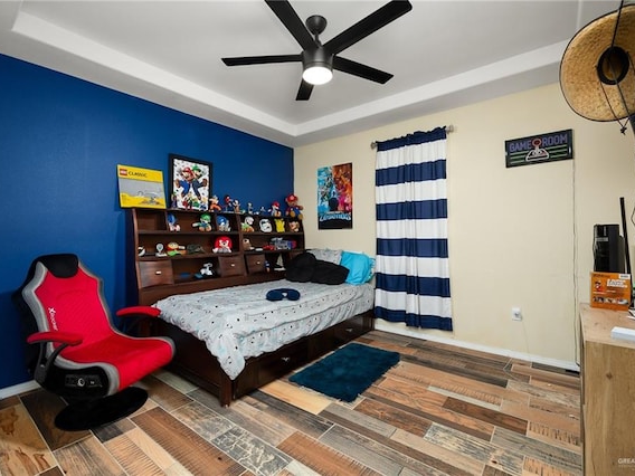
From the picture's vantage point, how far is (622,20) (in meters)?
1.18

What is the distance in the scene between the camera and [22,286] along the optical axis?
193cm

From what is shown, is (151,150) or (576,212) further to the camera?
(151,150)

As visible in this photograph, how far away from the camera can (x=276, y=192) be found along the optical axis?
429 cm

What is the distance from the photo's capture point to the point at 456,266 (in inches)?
122

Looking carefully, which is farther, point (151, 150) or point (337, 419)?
point (151, 150)

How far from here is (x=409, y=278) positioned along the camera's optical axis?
3330 mm

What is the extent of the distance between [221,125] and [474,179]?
2.95 meters

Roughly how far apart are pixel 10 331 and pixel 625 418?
3.55 metres

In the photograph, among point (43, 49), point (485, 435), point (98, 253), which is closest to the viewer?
point (485, 435)

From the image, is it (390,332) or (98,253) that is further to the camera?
(390,332)

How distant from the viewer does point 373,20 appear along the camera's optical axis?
1630mm

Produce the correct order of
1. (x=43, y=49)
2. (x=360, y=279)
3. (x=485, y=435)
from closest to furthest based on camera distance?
(x=485, y=435), (x=43, y=49), (x=360, y=279)

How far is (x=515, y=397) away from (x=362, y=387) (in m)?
1.09

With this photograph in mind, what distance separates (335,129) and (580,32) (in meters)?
2.68

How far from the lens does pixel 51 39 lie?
2131 mm

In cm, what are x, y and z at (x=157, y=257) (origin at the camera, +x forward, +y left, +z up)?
(277, 149, -18)

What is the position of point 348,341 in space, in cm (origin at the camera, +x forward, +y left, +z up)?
(320, -34, -113)

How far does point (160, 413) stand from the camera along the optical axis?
1949mm

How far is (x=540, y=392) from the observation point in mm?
2119

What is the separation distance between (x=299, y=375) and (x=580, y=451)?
179 cm

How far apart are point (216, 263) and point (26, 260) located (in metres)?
1.51

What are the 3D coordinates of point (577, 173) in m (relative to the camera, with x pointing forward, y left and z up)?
(2.46, -2.23, 0.55)
